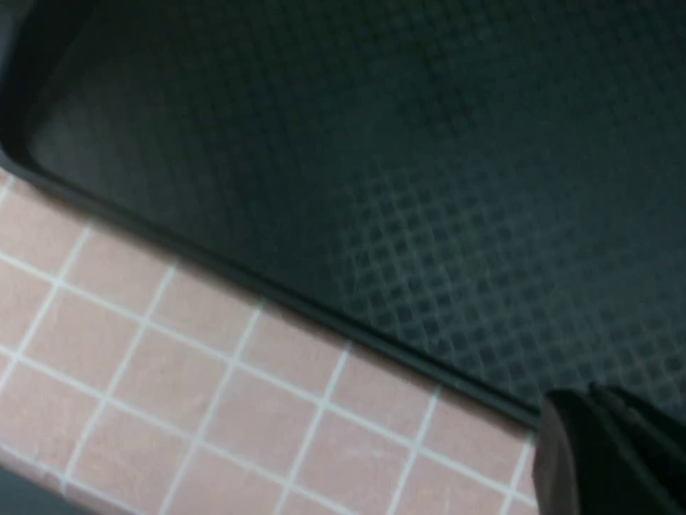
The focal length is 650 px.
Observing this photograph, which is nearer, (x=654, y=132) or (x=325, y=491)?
(x=325, y=491)

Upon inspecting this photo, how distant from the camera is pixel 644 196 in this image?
1.150 feet

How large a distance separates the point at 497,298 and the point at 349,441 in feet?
0.34

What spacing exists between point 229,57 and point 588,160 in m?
0.20

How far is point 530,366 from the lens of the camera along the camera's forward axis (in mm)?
323

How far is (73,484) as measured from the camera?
0.991 feet

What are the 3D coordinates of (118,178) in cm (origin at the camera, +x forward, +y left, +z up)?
(33.5, 11.5, 4.0)

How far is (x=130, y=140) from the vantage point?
13.45 inches

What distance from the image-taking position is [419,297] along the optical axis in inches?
12.96

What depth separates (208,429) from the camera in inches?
12.25

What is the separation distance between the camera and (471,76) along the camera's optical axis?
36.3 centimetres

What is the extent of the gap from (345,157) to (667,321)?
0.615 ft

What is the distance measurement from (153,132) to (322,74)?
0.316 feet

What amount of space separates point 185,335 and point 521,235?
0.591 feet

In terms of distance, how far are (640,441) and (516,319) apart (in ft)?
0.80

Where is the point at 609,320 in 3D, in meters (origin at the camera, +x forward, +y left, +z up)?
(0.331, -0.136, -0.032)

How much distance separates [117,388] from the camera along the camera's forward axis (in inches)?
12.35

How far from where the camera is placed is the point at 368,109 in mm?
355

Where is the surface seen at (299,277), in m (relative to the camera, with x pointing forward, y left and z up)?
(0.327, 0.022, -0.010)
